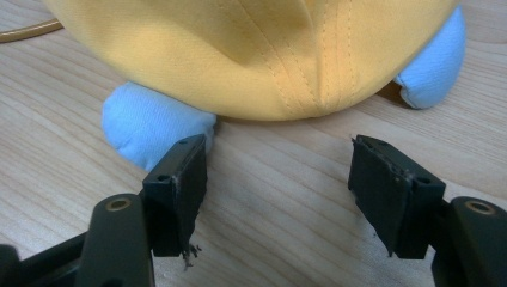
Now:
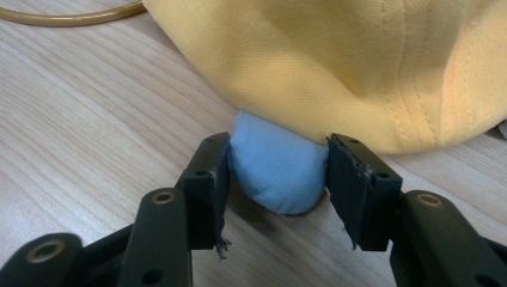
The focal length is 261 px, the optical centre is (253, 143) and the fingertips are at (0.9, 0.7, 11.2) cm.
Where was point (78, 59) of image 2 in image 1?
[9, 68]
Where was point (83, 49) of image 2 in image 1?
[15, 60]
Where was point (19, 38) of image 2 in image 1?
out of view
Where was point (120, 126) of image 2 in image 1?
[43, 122]
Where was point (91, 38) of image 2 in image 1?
[24, 50]
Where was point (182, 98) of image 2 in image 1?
[104, 91]
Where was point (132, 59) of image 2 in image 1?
[61, 63]
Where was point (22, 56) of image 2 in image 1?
out of view
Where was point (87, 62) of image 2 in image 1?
[18, 71]
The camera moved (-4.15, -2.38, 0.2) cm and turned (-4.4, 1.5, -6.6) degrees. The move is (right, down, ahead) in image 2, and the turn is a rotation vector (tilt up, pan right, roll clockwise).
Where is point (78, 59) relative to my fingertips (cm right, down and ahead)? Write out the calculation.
Match in image 1: (9, 68)
Lens distortion: small
Without the rotation = (9, 68) rotated by (4.4, -1.5, 6.6) degrees = (0, 14)
Shift in x = 0 - 78 = -78 px
Pixels from centre = 0 - 253 = -253 px
Depth = (focal length * move right - pixels from centre * move ahead) / shift = (261 * (-4.15) - (-253) * 0.2) / (-78) = (-1083.15 - (-50.6)) / (-78) = -1032.55 / (-78) = 13.2 cm
Right of the camera = (x - centre x) * depth / focal length = (78 - 253) * 13.2 / 261 = -8.9 cm
Down from the camera = (y - centre y) * depth / focal length = (59 - 143) * 13.2 / 261 = -4.2 cm
Offset = (right, down, depth) - fingertips = (-8.9, -4.2, 13.2) - (0.9, 0.7, 11.2) = (-9.8, -4.9, 2.0) cm
Between the fingers? no
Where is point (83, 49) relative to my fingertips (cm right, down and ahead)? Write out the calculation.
Match in image 1: (15, 60)
Lens distortion: small
Without the rotation = (15, 60) rotated by (4.4, -1.5, 6.6) degrees = (7, 6)
Shift in x = 7 - 83 = -76 px
Pixels from centre = 7 - 253 = -246 px
Depth = (focal length * move right - pixels from centre * move ahead) / shift = (261 * (-4.15) - (-246) * 0.2) / (-76) = (-1083.15 - (-49.2)) / (-76) = -1033.95 / (-76) = 13.6 cm
Right of the camera = (x - centre x) * depth / focal length = (83 - 253) * 13.6 / 261 = -8.9 cm
Down from the camera = (y - centre y) * depth / focal length = (49 - 143) * 13.6 / 261 = -4.9 cm
Offset = (right, down, depth) - fingertips = (-8.9, -4.9, 13.6) - (0.9, 0.7, 11.2) = (-9.8, -5.6, 2.4) cm
Between the fingers? no
